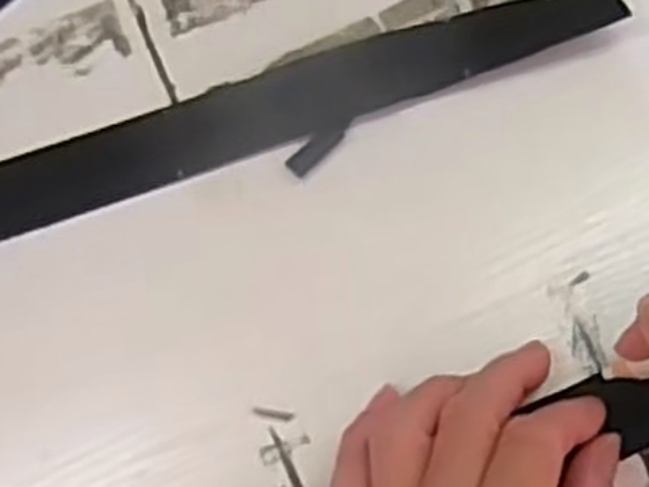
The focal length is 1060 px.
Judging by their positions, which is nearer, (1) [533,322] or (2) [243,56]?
(1) [533,322]

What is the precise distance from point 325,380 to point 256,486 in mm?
43

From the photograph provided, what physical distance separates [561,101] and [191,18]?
0.488 feet

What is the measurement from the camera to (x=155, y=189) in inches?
15.87

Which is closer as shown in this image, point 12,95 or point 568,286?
point 568,286

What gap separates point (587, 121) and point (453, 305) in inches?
3.44

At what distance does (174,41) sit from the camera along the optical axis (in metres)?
0.421

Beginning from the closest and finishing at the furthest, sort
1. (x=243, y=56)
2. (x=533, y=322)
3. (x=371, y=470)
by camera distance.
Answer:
(x=371, y=470)
(x=533, y=322)
(x=243, y=56)

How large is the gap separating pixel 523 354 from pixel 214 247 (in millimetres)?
120

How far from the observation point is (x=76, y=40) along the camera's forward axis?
0.425 m

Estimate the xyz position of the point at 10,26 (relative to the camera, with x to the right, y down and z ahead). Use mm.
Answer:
(-121, -85, 429)

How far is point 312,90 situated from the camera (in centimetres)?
40.8

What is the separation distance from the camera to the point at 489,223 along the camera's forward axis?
386mm

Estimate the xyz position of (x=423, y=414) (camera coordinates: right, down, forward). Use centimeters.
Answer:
(3.2, 5.5, 33.7)

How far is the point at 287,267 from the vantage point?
1.284 ft

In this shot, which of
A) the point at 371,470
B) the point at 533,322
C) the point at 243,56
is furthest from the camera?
the point at 243,56

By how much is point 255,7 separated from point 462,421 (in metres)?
0.189

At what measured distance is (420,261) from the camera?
0.385 metres

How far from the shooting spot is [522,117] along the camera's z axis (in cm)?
39.2

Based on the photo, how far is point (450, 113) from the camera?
39.4cm

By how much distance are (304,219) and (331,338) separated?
46mm

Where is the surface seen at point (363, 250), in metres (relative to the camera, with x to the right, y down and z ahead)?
(0.015, 0.002, 0.388)

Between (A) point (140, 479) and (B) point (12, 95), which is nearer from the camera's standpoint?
(A) point (140, 479)
